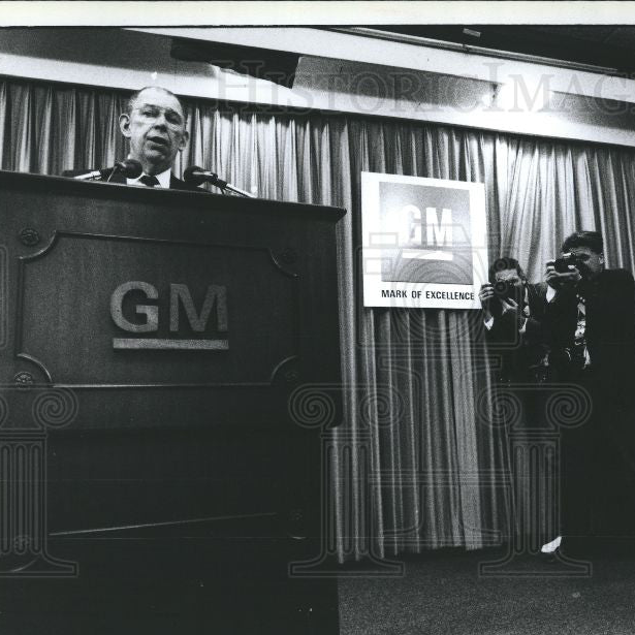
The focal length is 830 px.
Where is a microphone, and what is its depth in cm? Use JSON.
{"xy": [110, 170], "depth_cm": 223.3}
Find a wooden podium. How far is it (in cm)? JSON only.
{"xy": [140, 424], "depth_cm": 183.3}
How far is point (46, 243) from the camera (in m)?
1.83
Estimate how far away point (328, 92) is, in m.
2.29
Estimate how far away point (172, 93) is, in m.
2.25
